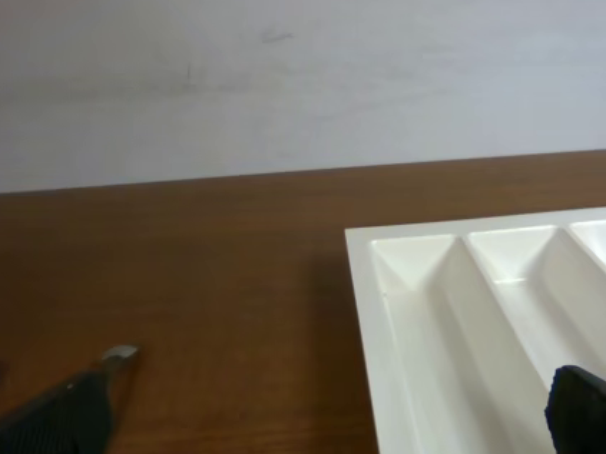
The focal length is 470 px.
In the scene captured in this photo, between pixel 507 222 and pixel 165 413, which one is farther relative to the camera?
pixel 507 222

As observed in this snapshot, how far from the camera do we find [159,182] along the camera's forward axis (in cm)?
61.7

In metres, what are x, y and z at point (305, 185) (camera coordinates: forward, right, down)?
(0.575, 0.004, -0.051)

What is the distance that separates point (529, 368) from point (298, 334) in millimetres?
161

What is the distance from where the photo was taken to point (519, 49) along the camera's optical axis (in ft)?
1.766

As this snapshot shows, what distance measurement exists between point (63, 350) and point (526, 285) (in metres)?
0.369

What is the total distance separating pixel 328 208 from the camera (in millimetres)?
518

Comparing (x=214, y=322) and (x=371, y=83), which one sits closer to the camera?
(x=214, y=322)

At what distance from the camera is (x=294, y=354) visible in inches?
13.10

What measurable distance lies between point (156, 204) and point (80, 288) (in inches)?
6.44

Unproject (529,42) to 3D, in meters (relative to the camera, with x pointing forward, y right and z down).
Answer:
(0.534, 0.269, -0.220)

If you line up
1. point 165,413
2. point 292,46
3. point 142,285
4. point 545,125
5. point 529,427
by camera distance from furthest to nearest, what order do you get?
point 545,125
point 292,46
point 142,285
point 165,413
point 529,427

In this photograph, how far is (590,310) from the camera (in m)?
0.316

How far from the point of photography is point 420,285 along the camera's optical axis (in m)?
0.381

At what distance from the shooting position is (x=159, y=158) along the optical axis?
60.5 centimetres

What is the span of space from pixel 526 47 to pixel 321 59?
0.245 m

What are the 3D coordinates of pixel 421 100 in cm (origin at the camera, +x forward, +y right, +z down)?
(56.8, 14.8, -15.6)

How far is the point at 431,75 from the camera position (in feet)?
1.818

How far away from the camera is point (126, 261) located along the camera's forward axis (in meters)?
0.461

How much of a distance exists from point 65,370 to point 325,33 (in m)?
0.427

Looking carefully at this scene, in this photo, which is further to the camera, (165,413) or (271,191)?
(271,191)

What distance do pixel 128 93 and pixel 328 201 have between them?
274 millimetres

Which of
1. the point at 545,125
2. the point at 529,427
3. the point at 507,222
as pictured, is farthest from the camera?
the point at 545,125
